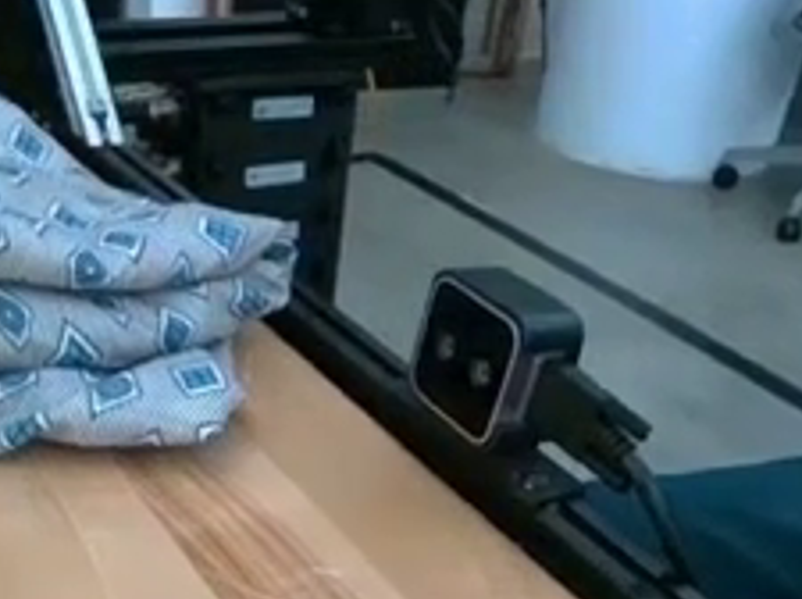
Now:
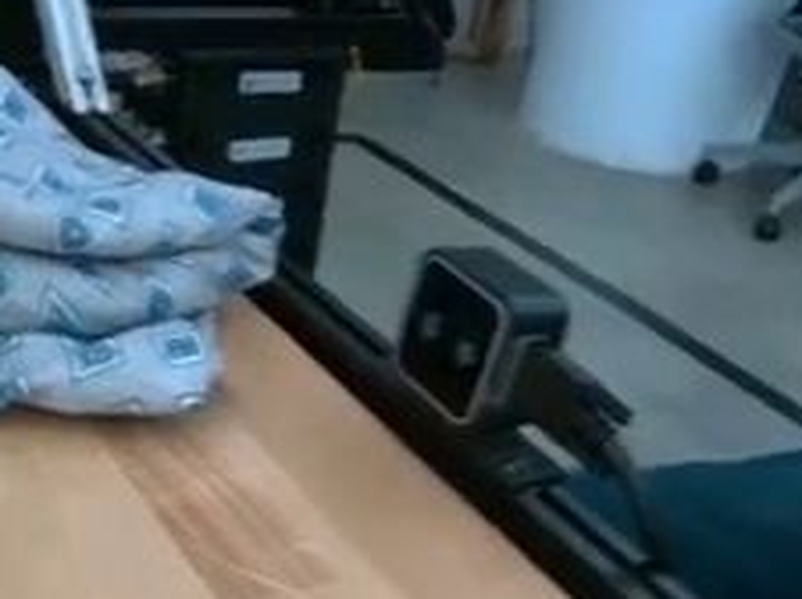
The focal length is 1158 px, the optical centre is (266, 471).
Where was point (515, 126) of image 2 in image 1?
[532, 139]
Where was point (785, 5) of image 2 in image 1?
[799, 6]
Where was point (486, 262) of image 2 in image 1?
[499, 281]
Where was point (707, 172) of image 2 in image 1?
[726, 177]
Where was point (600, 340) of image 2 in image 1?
[625, 352]
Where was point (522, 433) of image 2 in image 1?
[541, 450]
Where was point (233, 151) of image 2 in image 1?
[248, 177]
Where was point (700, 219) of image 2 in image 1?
[721, 224]
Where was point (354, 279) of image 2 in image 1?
[372, 303]
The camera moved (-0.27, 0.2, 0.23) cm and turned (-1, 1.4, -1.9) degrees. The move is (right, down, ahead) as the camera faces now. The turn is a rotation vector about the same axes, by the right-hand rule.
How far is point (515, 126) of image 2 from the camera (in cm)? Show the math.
In image 1: (532, 139)
Lens distortion: small
Corrected for the turn = (532, 139) rotated by (1, -1.4, 1.9) degrees = (515, 127)
Disparity in y = 127 - 126 = 1 px, too small to triangulate
Depth by eye: about 342.1 cm
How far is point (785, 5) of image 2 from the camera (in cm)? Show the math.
In image 1: (799, 6)
Lens distortion: small
Corrected for the turn = (799, 6) rotated by (1, -1.4, 1.9) degrees = (784, 5)
Disparity in x = 784 - 785 = -1 px, too small to triangulate
Depth by eye: about 295.0 cm
